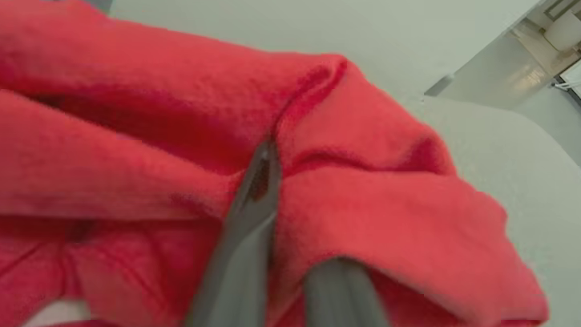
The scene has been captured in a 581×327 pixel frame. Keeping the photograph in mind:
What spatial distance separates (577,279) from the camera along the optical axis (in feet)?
1.430

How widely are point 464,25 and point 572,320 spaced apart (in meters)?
0.711

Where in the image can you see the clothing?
[78, 153]

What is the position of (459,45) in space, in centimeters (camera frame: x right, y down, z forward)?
(42.3, -29.5, 97.2)

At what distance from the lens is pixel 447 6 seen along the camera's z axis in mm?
810

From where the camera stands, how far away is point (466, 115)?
56.2cm

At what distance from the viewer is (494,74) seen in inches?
108.90

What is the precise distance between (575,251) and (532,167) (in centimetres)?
13.7

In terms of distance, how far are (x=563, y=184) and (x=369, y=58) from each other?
17.21 inches

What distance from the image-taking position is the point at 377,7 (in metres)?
0.730

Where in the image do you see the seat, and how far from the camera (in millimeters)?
[558, 192], 577 millimeters

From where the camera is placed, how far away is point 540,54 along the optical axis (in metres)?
3.928

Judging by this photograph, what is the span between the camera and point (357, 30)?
30.26 inches

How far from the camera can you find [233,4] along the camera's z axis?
59.4 cm

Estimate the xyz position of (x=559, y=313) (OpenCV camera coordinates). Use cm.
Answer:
(24.0, 13.3, 37.1)
